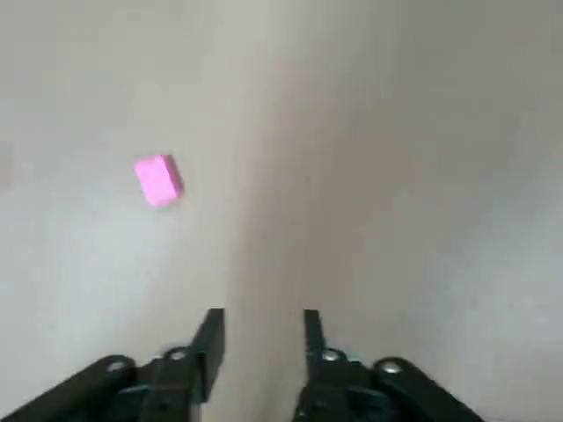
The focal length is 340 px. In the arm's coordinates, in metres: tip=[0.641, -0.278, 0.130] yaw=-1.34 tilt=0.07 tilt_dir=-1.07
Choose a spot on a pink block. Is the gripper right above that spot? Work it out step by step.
Pink block: at (155, 170)
Spot straight below the gripper: (265, 260)
Gap right in the image ≈ -0.083 m
Gap up in the image ≈ 0.074 m
Image right, in the arm's axes = (cos(yaw), sin(yaw)) = (cos(-1.34), sin(-1.34)) = (0.229, -0.973)
Image up, in the arm's axes = (-sin(yaw), cos(yaw)) = (0.973, 0.229)
Move = gap right × image right + gap up × image up = -0.083 × (0.229, -0.973) + 0.074 × (0.973, 0.229) = (0.053, 0.098) m
Target = tip + move = (0.641, -0.278) + (0.053, 0.098) = (0.694, -0.180) m
Distance to move = √(0.053² + 0.098²) = 0.111 m
Lined up (within 0.02 m)? 0.111 ≥ 0.02, so no
